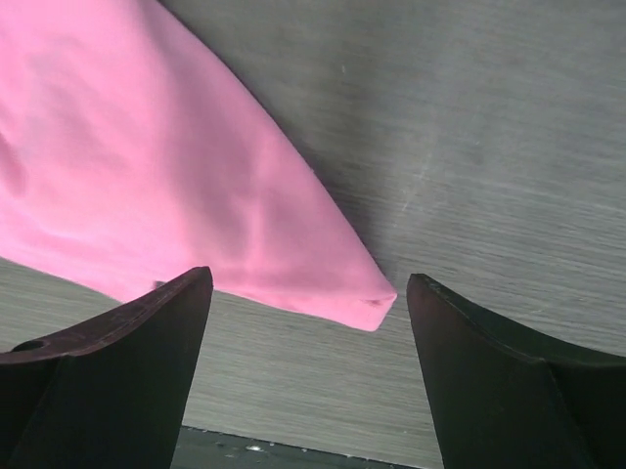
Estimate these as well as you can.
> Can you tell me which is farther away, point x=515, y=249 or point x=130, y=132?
That would be point x=515, y=249.
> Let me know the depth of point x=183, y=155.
Roughly 16 centimetres from the viewpoint.
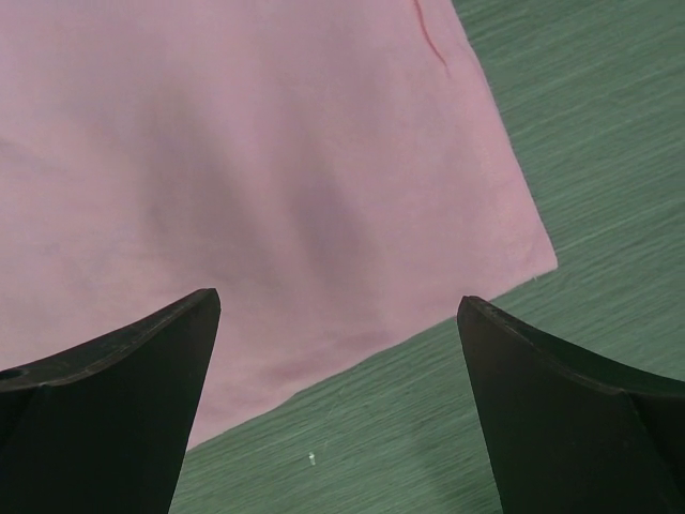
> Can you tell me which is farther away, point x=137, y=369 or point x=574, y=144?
That would be point x=574, y=144.
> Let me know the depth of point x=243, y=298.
Roughly 22 centimetres from the viewpoint.
